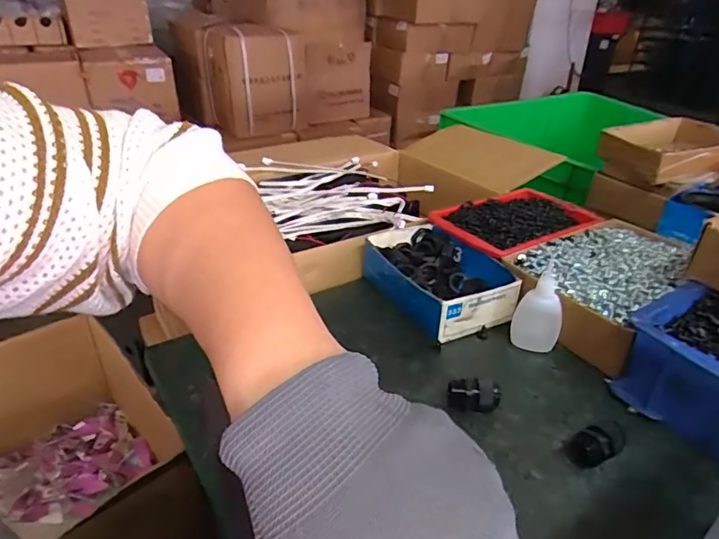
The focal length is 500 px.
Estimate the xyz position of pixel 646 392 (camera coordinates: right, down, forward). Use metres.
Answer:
(0.241, 0.103, 0.422)

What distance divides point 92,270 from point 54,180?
5.1 cm

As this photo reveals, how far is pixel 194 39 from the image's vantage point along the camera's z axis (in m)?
2.22

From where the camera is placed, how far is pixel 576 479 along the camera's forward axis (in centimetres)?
37.9

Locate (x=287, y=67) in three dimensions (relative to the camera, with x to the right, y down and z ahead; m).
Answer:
(-0.298, -0.840, 2.096)

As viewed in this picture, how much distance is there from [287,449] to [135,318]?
77.4 cm

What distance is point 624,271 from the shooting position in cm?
53.3

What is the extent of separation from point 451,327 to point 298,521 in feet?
1.23

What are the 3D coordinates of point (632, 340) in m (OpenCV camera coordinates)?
(0.235, 0.061, 0.435)

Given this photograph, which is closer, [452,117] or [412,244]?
[412,244]

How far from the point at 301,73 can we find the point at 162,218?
6.932ft

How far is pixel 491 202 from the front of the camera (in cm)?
67.3

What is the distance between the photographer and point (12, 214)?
0.22 m

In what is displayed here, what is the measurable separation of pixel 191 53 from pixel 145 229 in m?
2.32

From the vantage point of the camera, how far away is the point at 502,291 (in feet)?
1.69

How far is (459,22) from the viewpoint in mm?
2532

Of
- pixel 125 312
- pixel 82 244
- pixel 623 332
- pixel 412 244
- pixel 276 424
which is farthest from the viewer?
pixel 125 312

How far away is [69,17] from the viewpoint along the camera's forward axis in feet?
7.24

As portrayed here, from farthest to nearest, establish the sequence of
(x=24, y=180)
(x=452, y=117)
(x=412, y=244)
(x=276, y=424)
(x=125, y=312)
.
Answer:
(x=452, y=117) > (x=125, y=312) > (x=412, y=244) > (x=24, y=180) > (x=276, y=424)

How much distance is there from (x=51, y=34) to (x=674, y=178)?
2.57 m

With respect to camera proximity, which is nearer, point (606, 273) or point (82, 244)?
point (82, 244)

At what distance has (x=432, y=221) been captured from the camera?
0.64 meters

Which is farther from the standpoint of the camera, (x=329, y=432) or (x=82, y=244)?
(x=82, y=244)
